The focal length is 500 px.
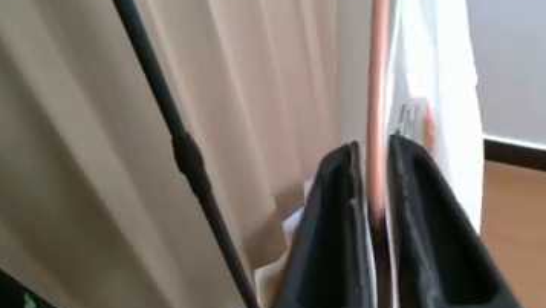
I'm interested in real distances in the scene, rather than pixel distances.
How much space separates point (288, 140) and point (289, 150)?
0.040m

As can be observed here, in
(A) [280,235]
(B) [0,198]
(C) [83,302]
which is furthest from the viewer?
(A) [280,235]

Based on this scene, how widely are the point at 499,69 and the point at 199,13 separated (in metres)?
0.898

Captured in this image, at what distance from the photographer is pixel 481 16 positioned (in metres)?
1.290

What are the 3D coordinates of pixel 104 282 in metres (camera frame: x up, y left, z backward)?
(-0.229, 0.295, -0.914)

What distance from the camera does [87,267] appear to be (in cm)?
87.2

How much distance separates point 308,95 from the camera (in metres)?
1.380

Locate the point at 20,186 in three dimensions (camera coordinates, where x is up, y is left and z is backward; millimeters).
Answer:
(-45, 344, -728)

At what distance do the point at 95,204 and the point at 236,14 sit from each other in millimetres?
453

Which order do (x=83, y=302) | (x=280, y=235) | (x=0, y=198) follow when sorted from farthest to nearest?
(x=280, y=235) > (x=83, y=302) > (x=0, y=198)

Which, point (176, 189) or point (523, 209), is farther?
point (523, 209)

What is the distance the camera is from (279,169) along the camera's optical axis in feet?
4.417

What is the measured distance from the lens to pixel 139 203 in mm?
930

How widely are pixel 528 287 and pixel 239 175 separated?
2.784 ft

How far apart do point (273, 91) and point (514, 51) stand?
0.682 metres

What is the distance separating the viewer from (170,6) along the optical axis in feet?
2.799

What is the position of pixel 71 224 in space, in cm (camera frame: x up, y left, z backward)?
(-11.0, 30.9, -80.8)

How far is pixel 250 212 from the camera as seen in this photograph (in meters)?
1.265

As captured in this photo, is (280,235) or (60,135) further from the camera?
(280,235)

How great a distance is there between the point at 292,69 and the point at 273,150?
212 millimetres

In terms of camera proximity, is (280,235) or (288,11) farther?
(280,235)

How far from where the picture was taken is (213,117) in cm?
103.3

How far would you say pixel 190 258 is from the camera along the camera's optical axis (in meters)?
1.113
